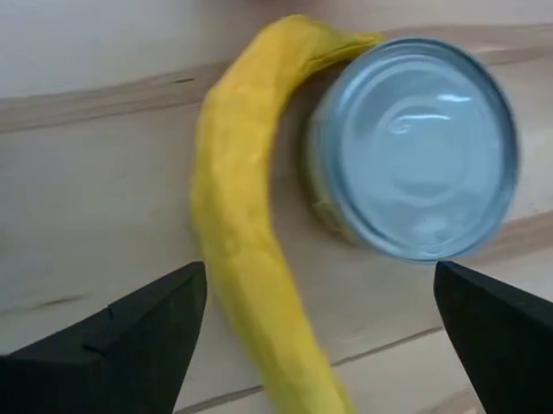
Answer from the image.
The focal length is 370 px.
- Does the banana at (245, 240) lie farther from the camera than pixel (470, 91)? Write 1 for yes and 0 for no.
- 0
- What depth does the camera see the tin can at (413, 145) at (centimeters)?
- Somewhere near 14.2 cm.
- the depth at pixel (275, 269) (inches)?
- Somewhere near 4.9 in.
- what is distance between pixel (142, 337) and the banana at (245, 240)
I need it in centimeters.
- Somewhere around 5.5 cm.
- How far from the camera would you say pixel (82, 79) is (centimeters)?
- 14.1 cm from the camera.
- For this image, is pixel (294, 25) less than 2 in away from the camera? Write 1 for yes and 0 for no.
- 0
